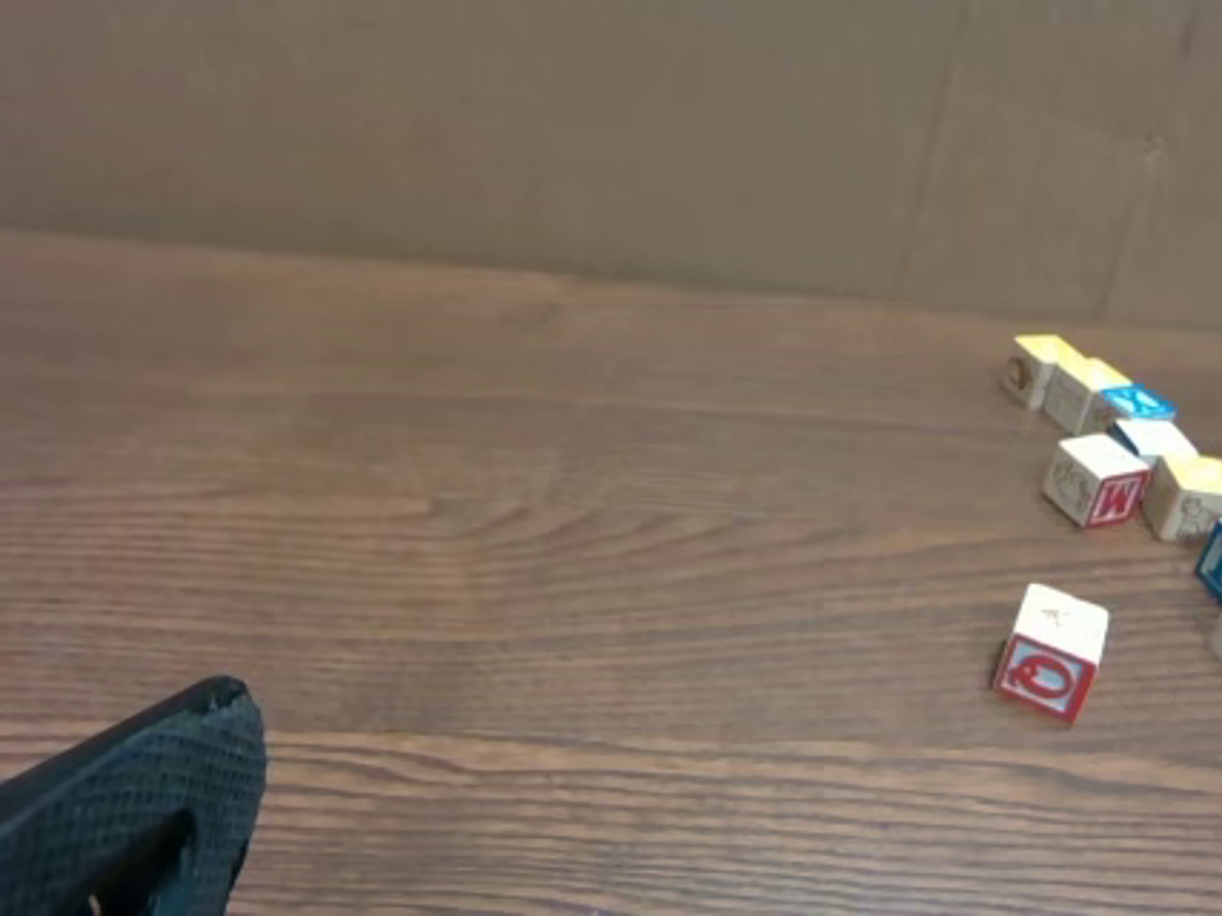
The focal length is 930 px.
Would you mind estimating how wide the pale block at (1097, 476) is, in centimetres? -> 4.4 centimeters, roughly.
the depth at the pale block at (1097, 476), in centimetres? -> It's roughly 41.4 centimeters from the lens.
